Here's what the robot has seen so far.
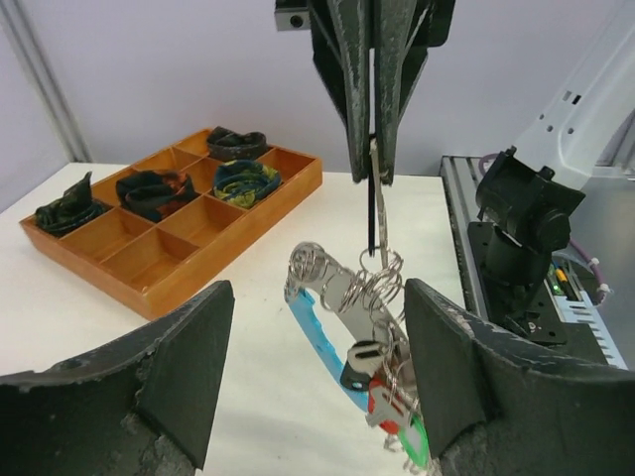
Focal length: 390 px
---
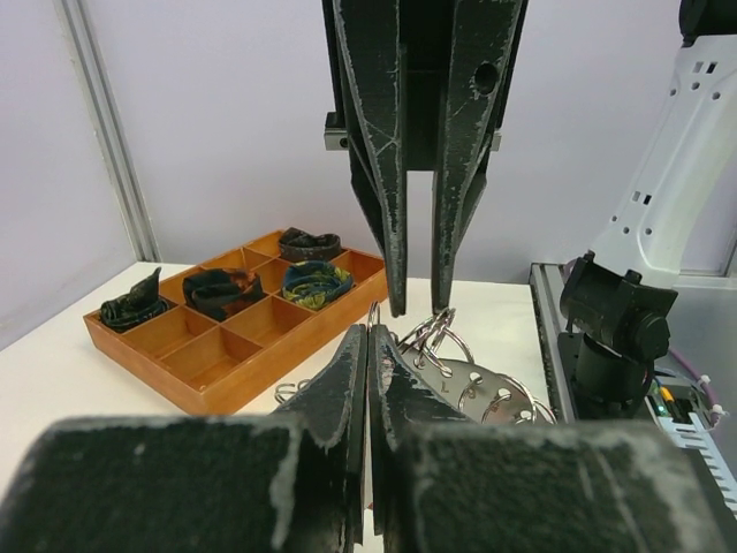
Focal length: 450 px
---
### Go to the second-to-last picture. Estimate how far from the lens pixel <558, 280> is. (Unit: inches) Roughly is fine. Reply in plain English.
Measured from the camera, pixel <558, 280> is 18 in away.

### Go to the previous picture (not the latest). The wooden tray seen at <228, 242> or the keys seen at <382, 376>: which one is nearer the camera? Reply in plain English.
Of the keys seen at <382, 376> and the wooden tray seen at <228, 242>, the one nearer the lens is the keys.

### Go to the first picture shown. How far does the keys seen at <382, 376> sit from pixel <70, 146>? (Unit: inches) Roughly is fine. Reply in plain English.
The keys seen at <382, 376> lie at a distance from pixel <70, 146> of about 33 in.

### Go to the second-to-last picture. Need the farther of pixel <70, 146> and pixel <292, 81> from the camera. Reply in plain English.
Of the two, pixel <70, 146> and pixel <292, 81>, the farther is pixel <70, 146>.

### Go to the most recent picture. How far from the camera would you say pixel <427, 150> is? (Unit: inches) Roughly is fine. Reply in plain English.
The distance between the camera and pixel <427, 150> comes out to 8 in.

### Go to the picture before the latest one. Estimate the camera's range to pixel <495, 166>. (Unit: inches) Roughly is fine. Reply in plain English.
The distance between the lens and pixel <495, 166> is 16 in.

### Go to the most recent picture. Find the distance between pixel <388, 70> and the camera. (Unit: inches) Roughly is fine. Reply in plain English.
The image puts pixel <388, 70> at a depth of 6 in.

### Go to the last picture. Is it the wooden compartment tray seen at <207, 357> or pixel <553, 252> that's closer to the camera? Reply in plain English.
The wooden compartment tray seen at <207, 357> and pixel <553, 252> differ in depth, and the closer of them is the wooden compartment tray seen at <207, 357>.

